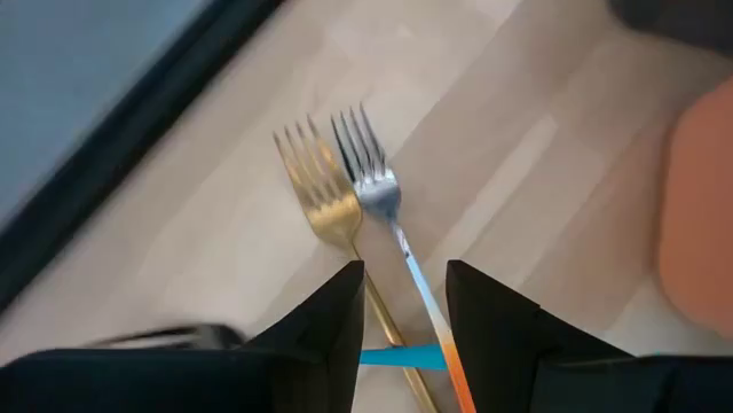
what correction lines the end effector up with the plain silver fork seen at (372, 177)? horizontal and vertical
A rough figure will do. Don't use digits.
one centimetre to the left and one centimetre up

You're trying to reach the gold fork seen at (322, 185). Move left or right?
left

How far forward along the gripper's pointing direction does the plain silver fork seen at (372, 177) sit relative to the gripper's fingertips? A rough figure will do. Don't use digits.
nine centimetres

How far ahead of the fingertips, along the gripper's axis, is the gold fork seen at (322, 185)? A rough figure will do. Don't use digits.
nine centimetres

